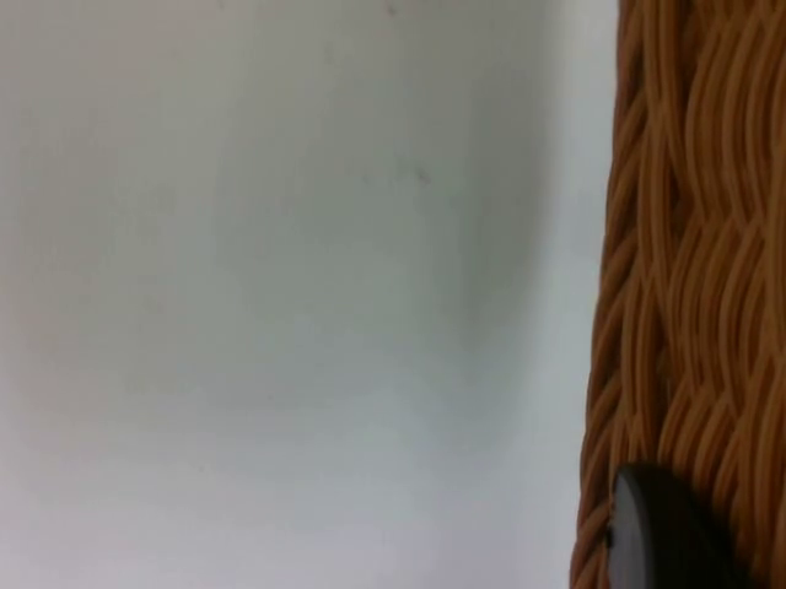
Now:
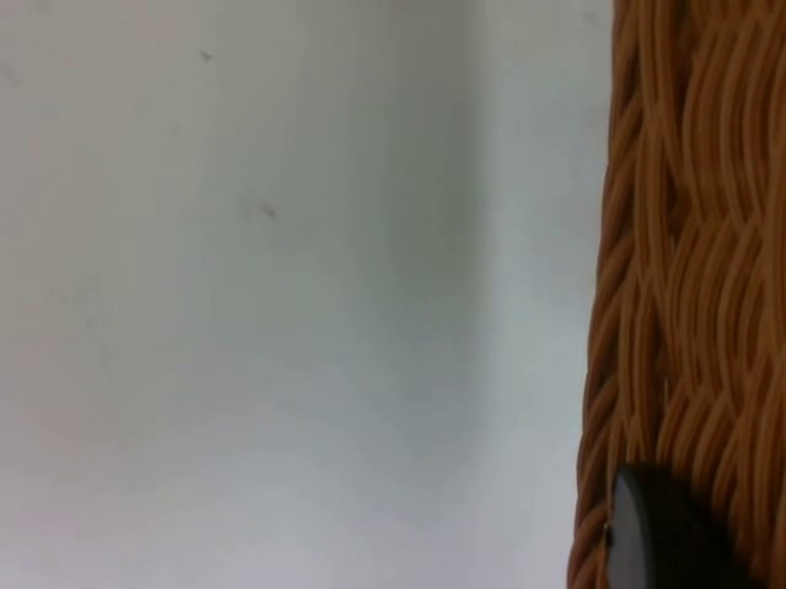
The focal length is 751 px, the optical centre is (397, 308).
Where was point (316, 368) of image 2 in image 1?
[441, 339]
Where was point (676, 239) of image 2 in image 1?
moved
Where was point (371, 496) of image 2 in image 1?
[470, 474]
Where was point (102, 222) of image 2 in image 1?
[278, 162]
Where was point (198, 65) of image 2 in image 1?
[386, 20]
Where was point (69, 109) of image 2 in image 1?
[267, 44]
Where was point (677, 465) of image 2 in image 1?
on the gripper
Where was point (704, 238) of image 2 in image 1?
moved
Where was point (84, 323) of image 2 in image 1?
[246, 259]
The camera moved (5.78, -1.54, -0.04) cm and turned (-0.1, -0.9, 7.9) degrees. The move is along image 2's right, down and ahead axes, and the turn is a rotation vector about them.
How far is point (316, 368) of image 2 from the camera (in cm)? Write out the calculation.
Match in image 1: (441, 339)
Lens distortion: small
Corrected for the turn = (441, 339) rotated by (0.1, 0.9, -7.9) degrees = (457, 331)
Shift in x = 457 - 316 = 141 px
Pixels from centre = 457 - 397 = 60 px
Depth = (focal length * move right - pixels from centre * move ahead) / shift = (751 * 5.78 - 60 * (-0.04)) / 141 = (4340.78 - (-2.4)) / 141 = 4343.18 / 141 = 30.8 cm
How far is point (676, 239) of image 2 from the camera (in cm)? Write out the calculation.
Match in image 1: it moved, so can't triangulate
Depth by eye ~ 12.5 cm
